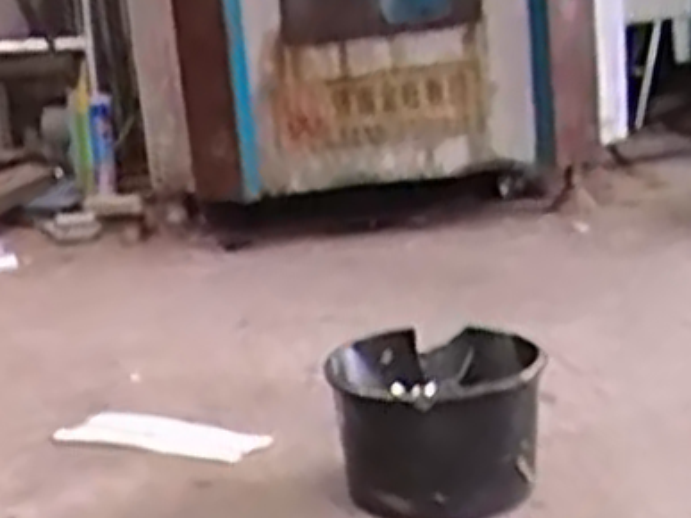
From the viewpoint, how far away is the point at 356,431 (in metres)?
1.07

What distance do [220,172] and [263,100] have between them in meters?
0.17

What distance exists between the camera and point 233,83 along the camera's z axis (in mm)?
2108

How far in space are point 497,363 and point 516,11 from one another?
1.62 m

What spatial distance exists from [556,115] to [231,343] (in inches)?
47.23

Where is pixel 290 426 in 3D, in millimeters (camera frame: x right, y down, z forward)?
(-55, 168, 1276)

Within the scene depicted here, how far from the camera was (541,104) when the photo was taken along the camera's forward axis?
262.2 centimetres

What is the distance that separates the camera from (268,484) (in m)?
1.14

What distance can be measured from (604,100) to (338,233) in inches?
31.89

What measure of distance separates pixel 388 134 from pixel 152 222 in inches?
19.20

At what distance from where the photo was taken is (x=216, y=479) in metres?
1.19

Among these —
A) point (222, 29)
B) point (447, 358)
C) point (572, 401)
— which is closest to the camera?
point (447, 358)

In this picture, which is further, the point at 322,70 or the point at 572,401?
the point at 322,70

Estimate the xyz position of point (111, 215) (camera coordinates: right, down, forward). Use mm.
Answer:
(-450, -85, 2443)

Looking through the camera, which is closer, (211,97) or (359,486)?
(359,486)

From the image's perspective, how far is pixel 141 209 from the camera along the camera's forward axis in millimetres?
2443

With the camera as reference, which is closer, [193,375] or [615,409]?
[615,409]

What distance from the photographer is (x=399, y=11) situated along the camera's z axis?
7.334 feet

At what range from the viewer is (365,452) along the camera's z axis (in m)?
1.06

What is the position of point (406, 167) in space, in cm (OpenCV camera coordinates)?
(10.8, -16.4, 232.0)

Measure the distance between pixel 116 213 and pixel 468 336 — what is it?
138.0 cm

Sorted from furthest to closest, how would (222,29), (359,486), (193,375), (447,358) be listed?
(222,29) > (193,375) > (447,358) > (359,486)

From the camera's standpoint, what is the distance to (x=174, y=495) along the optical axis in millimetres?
1177
